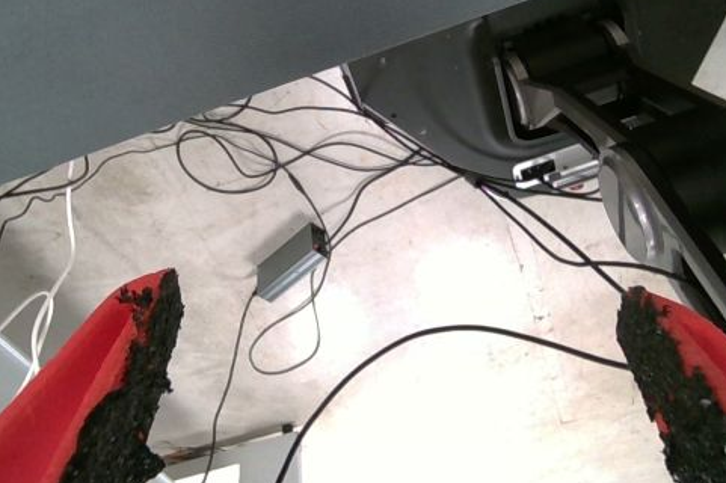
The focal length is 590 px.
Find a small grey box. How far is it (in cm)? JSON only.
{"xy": [281, 270], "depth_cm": 155.7}
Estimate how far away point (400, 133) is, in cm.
95.3
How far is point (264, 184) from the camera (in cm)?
148.1
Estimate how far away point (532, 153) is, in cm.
103.8
